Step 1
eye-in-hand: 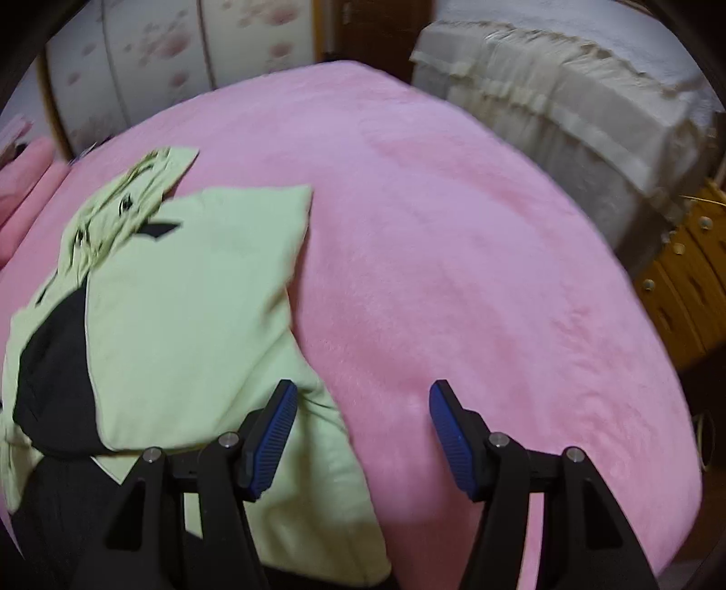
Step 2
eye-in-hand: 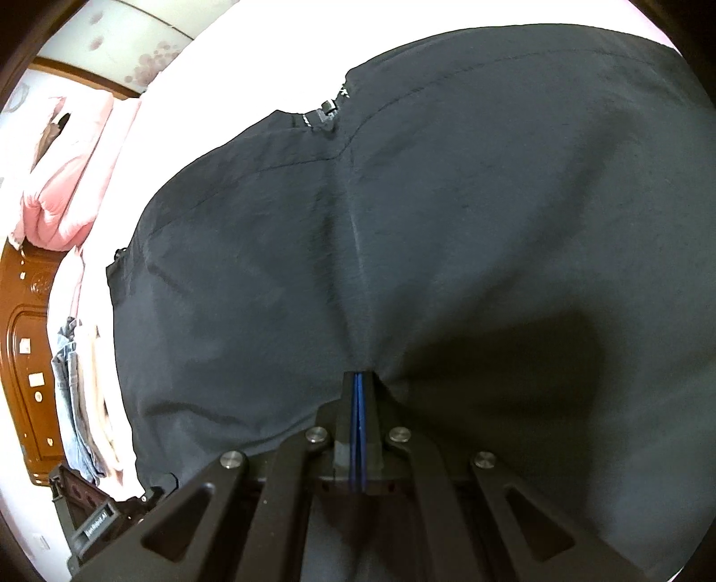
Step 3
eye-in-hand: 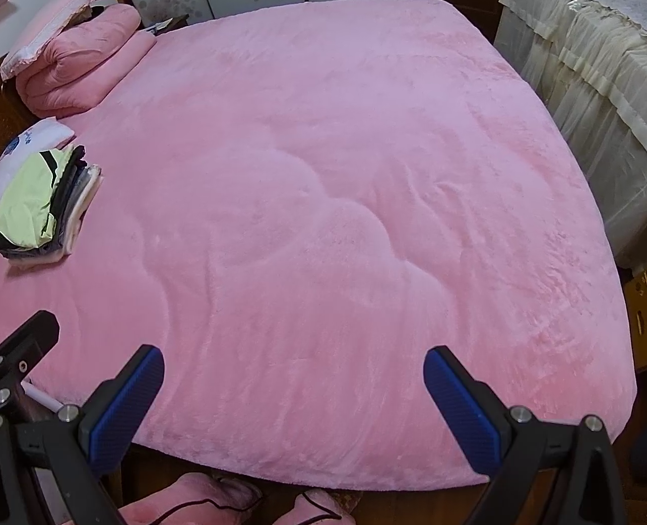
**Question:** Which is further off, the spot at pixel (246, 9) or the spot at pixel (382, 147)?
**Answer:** spot at pixel (246, 9)

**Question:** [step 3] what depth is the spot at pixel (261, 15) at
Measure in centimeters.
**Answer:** 96.7

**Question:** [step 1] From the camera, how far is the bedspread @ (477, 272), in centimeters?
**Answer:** 19.5

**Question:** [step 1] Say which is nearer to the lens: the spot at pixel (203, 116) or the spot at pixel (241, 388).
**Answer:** spot at pixel (241, 388)

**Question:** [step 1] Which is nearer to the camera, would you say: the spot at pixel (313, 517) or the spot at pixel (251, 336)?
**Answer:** spot at pixel (313, 517)

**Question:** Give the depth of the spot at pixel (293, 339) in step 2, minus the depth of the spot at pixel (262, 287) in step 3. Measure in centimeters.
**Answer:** -25.9

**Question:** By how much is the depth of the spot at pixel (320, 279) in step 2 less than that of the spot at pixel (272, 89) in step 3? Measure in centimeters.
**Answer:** 49.9

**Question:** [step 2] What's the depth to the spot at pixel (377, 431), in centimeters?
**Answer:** 8.0

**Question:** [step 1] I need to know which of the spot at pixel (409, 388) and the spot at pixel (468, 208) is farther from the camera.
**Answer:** spot at pixel (468, 208)

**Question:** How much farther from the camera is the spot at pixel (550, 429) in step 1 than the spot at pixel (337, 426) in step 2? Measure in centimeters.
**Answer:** 5.0

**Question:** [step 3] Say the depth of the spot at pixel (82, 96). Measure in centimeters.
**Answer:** 80.7

